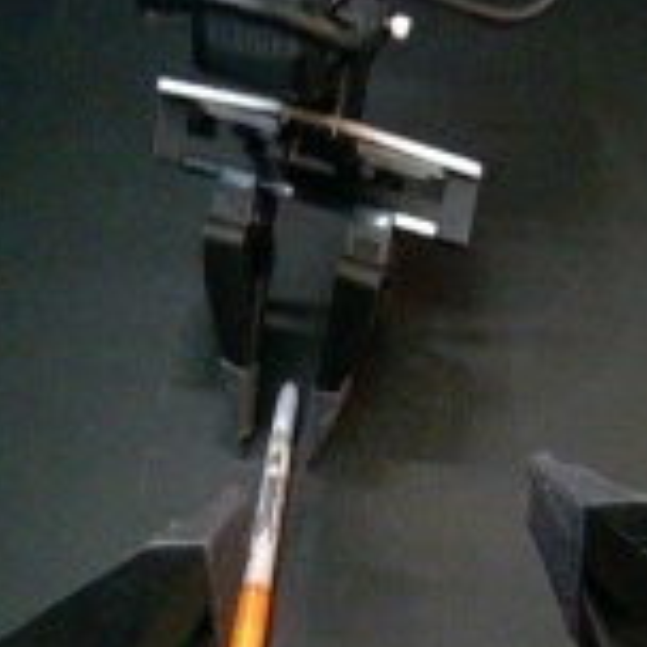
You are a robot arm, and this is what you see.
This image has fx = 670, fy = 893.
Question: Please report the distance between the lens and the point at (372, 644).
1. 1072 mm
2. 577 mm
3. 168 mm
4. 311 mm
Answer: 4

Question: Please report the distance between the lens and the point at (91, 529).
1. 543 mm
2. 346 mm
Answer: 2

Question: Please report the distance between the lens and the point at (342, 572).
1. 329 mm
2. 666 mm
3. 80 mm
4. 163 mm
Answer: 1

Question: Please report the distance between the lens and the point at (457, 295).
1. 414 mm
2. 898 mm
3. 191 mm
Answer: 1

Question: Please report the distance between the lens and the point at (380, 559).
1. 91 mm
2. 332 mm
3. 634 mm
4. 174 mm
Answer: 2

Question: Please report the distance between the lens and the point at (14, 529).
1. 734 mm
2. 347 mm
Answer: 2

